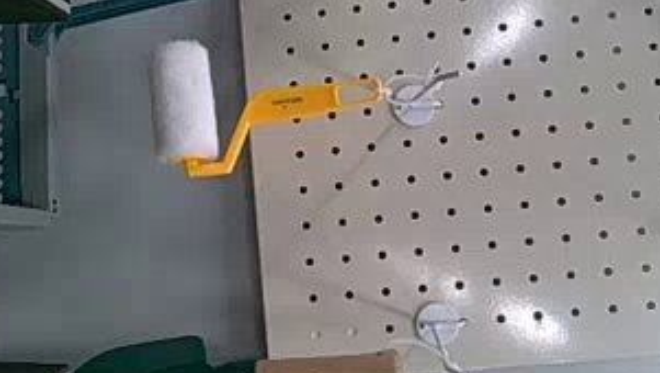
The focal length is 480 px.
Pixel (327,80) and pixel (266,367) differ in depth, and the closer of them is pixel (266,367).
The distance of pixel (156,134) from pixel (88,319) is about 8 inches.
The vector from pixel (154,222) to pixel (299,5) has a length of 9 inches.
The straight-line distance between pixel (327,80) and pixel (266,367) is 9 inches.
